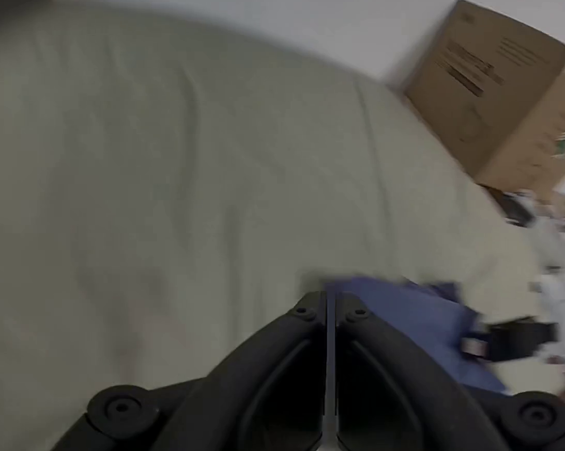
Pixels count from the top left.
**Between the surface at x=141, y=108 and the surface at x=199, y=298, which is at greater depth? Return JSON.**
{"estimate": "surface at x=141, y=108"}

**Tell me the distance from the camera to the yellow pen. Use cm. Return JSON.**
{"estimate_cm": null}

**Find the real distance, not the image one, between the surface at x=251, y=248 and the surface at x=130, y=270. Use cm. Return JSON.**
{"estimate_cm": 12.4}

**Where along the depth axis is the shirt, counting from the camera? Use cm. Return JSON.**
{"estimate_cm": 34.3}

